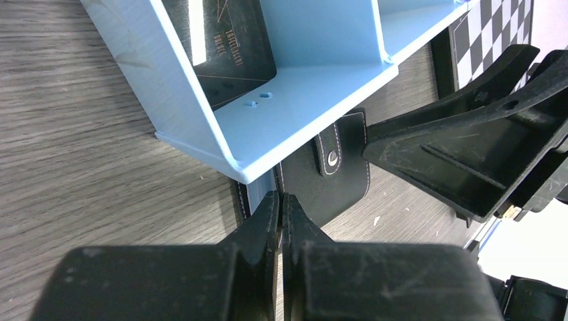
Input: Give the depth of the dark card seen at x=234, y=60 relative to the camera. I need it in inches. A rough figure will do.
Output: roughly 5 inches
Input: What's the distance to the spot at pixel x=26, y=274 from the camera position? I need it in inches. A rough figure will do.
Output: roughly 4 inches
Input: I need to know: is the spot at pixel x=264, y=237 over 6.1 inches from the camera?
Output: no
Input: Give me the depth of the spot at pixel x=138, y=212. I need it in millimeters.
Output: roughly 130 millimeters
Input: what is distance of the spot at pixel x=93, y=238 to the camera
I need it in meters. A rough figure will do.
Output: roughly 0.12 meters
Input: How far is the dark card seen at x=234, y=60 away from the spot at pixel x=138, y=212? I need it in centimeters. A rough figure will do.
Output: roughly 8 centimeters
